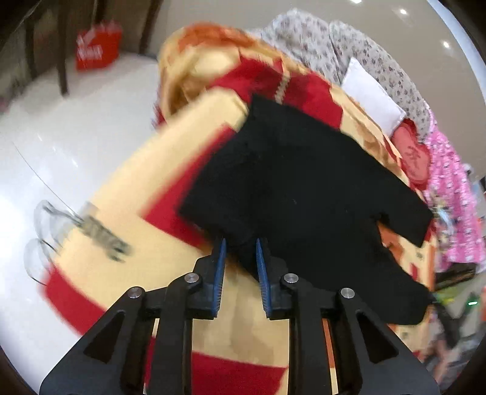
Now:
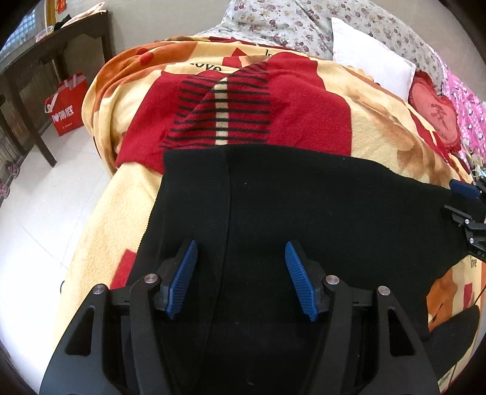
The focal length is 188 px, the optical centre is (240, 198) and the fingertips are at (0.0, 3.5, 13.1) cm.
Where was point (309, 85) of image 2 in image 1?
[325, 94]
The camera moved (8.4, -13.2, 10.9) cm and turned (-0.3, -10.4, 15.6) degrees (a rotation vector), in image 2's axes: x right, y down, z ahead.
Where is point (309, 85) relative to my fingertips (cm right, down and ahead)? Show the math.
Match in image 1: (325, 94)
Lens distortion: too large to triangulate
Depth ≈ 15.3 cm
Right of the camera ≈ 6.8 cm
Down from the camera ≈ -11.3 cm
From the fingertips = (right, down, depth) − fingertips = (6.8, -11.3, 15.3) − (0.0, 3.5, 13.1) = (6.8, -14.8, 2.2) cm
Between the fingers? no
